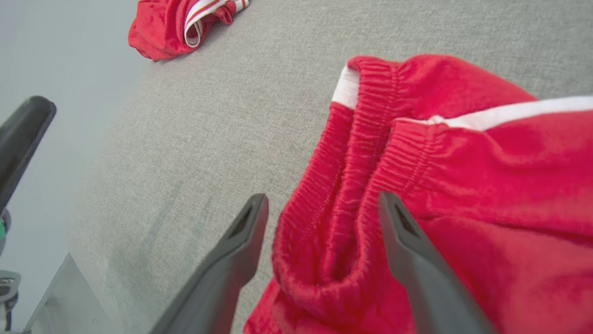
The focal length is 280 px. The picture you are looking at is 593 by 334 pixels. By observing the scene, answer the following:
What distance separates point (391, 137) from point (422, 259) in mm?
56

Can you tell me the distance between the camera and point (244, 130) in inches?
9.35

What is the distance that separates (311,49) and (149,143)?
0.673 ft

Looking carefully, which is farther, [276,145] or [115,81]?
[115,81]

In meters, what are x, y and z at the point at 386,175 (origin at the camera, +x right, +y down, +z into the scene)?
(0.037, 0.004, 0.111)

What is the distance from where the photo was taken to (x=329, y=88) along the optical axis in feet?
0.68

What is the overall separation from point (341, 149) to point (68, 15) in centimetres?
97.0

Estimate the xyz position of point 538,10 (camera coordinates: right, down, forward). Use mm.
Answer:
(146, -94, 156)

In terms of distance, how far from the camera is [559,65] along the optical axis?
135 mm

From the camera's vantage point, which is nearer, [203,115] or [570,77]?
[570,77]

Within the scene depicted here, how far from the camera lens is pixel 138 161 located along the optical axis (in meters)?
0.31

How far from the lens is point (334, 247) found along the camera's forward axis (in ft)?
0.39

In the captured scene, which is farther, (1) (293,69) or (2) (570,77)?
(1) (293,69)

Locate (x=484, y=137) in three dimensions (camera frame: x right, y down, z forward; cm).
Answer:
(7.2, -1.1, 10.1)

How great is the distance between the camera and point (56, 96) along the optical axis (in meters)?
0.78

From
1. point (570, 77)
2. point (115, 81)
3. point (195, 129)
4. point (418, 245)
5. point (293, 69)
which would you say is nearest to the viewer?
point (418, 245)

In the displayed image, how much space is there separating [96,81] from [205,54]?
2.304 feet

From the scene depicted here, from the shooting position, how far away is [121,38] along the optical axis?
2.780 ft

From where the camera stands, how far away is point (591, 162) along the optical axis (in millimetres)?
85

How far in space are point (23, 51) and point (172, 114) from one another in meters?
0.72

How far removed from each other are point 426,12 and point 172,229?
0.26 m

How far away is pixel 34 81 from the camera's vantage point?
0.74 meters

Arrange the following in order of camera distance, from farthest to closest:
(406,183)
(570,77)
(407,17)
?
(407,17), (570,77), (406,183)
